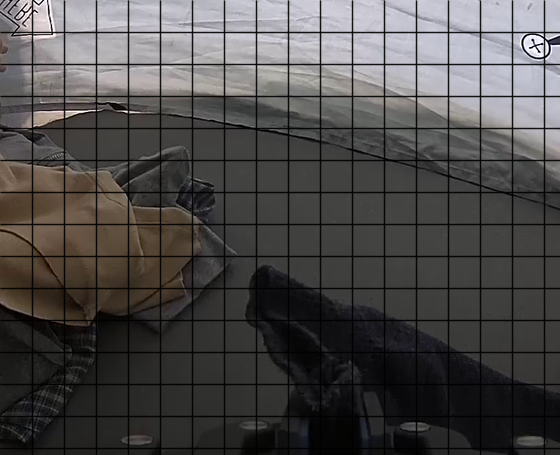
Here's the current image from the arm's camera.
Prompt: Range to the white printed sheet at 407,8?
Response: 48 cm.

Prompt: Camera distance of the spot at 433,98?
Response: 53 cm.

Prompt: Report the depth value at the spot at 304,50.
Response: 55 cm.

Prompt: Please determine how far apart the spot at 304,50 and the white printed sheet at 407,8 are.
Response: 12 cm.

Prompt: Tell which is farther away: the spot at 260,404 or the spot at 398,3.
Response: The spot at 398,3.

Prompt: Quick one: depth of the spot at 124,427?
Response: 31 cm.

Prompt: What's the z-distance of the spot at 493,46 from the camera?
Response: 46 cm.

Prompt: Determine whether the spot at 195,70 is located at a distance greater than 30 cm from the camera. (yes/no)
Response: Yes.

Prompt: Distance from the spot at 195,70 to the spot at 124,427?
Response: 42 cm.

